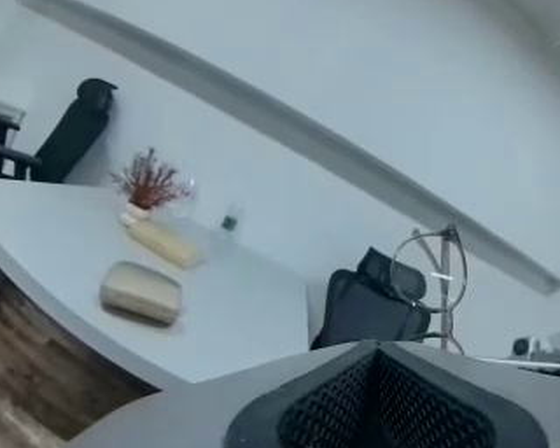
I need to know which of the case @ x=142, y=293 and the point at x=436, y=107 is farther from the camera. The farther one is the point at x=436, y=107.
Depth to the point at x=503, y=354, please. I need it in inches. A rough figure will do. 52 in from the camera.
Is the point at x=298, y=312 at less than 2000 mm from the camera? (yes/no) yes
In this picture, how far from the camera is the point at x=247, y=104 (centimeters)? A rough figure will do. It's about 136 cm away.
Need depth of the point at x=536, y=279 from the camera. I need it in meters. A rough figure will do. I'd say 1.27 m.
